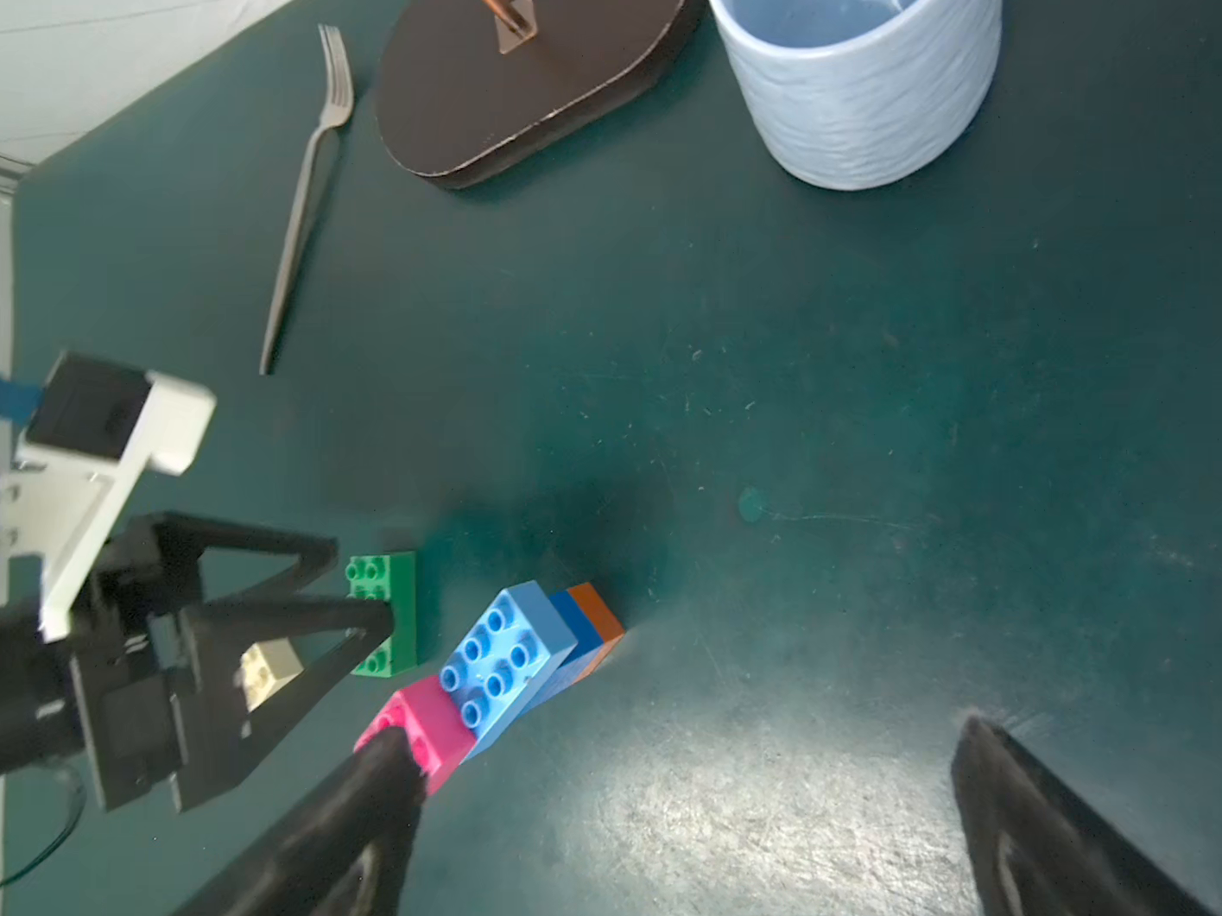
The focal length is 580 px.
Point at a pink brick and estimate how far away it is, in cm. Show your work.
Position in the image: (421, 708)
Edges: (384, 704), (460, 762)
Span in the image = sqrt((460 - 384)^2 + (762 - 704)^2) = 96 px
Actual span ≈ 3.7 cm
Distance from the camera = focal length * actual span / span in the image = 580 * 3.7 / 96 = 22.4 cm
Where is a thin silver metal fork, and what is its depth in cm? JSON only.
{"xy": [340, 89], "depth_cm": 41.5}
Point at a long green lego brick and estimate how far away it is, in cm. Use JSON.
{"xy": [380, 575], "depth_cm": 33.9}
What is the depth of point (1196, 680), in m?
0.202
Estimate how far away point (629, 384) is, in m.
0.304
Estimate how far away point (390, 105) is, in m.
0.365
